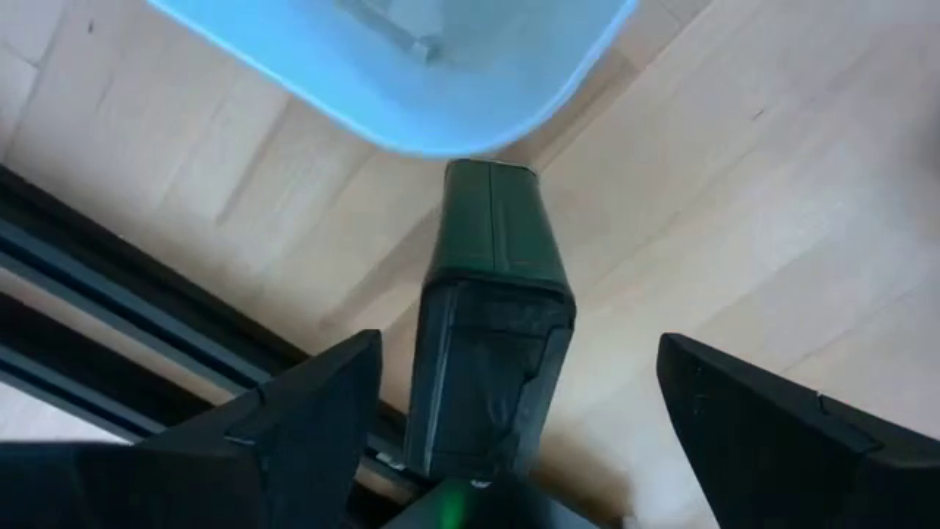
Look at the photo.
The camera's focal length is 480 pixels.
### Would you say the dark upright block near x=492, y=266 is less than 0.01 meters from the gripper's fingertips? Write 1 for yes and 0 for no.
0

